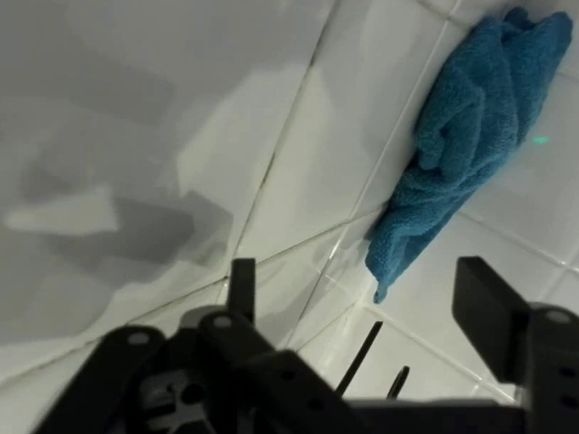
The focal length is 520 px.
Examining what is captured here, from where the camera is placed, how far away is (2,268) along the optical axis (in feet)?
0.315

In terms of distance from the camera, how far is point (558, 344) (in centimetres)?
10.9

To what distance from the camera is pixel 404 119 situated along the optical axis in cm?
26.7

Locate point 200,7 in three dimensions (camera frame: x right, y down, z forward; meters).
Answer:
(-0.018, -0.042, 0.103)

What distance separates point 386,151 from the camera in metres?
0.269

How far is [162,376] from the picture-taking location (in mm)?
110

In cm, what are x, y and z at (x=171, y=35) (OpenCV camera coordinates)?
(-2.3, -3.5, 10.1)

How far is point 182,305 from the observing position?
0.169 meters

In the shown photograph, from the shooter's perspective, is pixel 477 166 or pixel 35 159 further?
pixel 477 166

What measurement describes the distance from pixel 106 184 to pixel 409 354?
371 mm

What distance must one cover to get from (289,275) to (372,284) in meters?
0.200

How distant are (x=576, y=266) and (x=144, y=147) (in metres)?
0.336

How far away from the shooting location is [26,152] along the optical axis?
0.285ft

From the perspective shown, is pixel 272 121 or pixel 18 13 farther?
pixel 272 121

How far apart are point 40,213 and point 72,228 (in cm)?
1.1

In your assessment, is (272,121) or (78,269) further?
(272,121)

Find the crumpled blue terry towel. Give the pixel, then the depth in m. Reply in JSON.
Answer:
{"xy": [467, 123], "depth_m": 0.277}

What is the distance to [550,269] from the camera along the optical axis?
366 mm
